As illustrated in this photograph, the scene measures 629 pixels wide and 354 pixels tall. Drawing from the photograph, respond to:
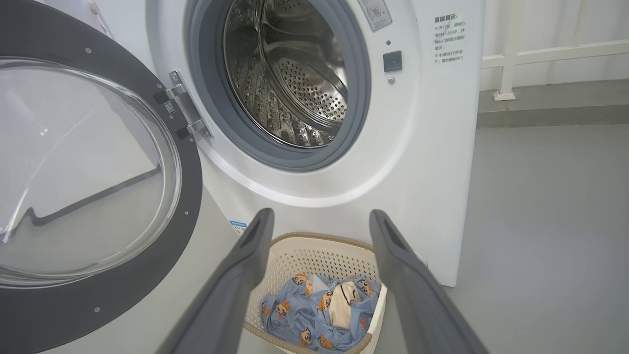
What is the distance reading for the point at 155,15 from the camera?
15.11 inches

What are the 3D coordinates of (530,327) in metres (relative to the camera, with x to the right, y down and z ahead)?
(0.365, 0.253, 0.384)

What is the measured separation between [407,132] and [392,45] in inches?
4.20

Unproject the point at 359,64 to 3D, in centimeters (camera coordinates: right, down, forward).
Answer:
(5.9, -13.9, 30.1)

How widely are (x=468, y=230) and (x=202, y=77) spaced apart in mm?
662

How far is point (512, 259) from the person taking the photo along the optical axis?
19.24 inches

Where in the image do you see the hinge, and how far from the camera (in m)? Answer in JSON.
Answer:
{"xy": [187, 108], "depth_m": 0.463}

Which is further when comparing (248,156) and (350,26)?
(248,156)

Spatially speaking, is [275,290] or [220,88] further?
[275,290]

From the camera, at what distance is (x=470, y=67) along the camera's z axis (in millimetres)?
241

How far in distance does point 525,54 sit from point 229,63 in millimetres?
959

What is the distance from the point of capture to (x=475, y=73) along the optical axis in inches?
9.56

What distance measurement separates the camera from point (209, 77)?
0.430 m

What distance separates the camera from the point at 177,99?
45.1 centimetres

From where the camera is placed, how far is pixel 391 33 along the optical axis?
0.267 m

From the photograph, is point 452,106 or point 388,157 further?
point 388,157

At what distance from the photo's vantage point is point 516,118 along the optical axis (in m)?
0.846

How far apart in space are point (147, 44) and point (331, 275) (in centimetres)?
58.3
